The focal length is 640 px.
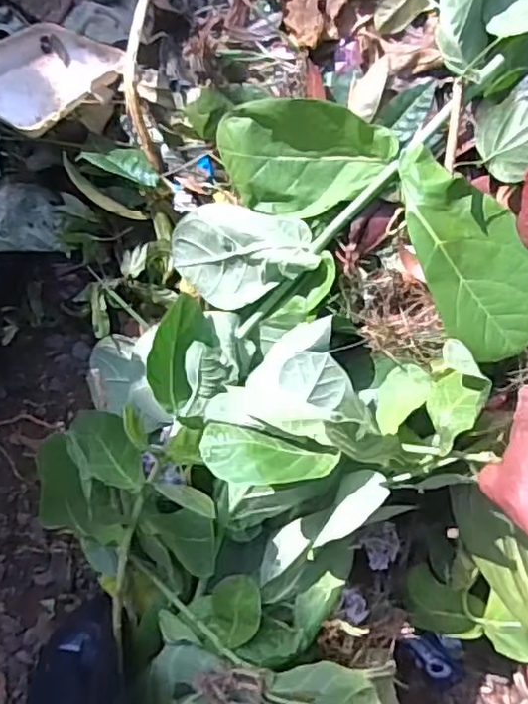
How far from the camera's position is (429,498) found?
72.6 centimetres

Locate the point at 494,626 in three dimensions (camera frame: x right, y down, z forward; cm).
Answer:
(24.9, 29.5, 69.4)

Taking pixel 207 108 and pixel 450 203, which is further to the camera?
pixel 207 108

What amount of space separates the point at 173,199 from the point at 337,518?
0.40m

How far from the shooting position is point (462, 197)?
58.5 cm

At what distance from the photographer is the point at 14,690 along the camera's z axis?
1.01 m

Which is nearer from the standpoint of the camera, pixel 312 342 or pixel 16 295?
pixel 312 342

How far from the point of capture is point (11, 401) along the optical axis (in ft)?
3.09

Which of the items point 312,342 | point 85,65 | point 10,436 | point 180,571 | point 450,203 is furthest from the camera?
point 10,436

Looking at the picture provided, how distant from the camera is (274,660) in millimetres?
640

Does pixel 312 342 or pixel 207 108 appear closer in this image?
pixel 312 342

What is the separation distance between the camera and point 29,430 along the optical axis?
3.063 ft

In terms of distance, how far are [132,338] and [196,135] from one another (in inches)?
10.58

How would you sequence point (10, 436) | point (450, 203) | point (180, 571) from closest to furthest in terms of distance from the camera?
1. point (450, 203)
2. point (180, 571)
3. point (10, 436)

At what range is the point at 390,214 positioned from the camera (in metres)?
0.63

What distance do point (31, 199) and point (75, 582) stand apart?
1.785 feet

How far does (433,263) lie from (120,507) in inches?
17.15

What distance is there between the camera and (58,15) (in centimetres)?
87.3

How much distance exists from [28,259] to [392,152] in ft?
1.67

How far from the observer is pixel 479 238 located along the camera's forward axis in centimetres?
58.9

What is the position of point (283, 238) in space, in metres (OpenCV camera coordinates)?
(0.020, -0.119, 0.661)

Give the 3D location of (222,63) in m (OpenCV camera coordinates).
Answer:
(-0.046, -0.323, 0.697)

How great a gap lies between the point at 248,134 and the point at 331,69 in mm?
115
